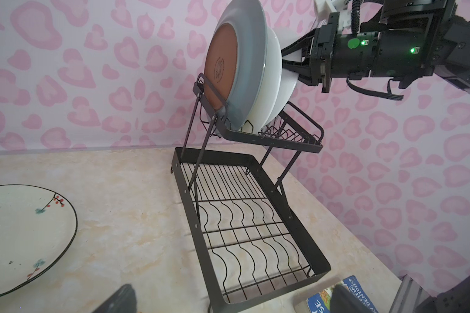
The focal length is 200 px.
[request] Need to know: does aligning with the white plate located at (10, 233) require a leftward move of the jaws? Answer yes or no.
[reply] Yes.
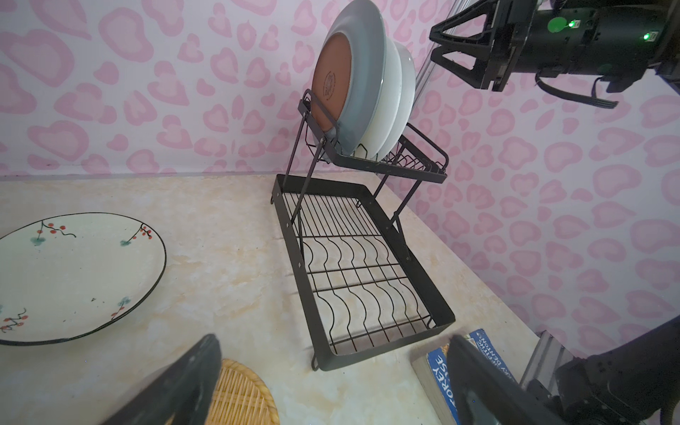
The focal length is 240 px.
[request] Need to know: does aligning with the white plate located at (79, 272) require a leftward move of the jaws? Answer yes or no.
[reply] Yes.
